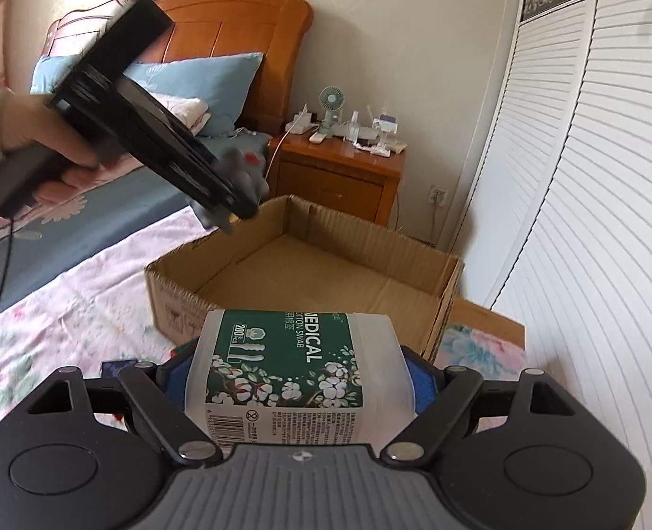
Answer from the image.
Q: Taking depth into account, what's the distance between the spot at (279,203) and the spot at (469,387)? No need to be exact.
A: Roughly 41 cm
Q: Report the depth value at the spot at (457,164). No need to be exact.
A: Roughly 144 cm
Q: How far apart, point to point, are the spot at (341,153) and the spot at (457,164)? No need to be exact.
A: Roughly 59 cm
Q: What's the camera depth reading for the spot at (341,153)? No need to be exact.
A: Roughly 117 cm
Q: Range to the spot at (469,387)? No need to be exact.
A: Roughly 8 cm
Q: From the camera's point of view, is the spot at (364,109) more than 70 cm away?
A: Yes
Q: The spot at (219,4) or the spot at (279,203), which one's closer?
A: The spot at (279,203)
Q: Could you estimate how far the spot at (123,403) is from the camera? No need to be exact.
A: Roughly 8 cm
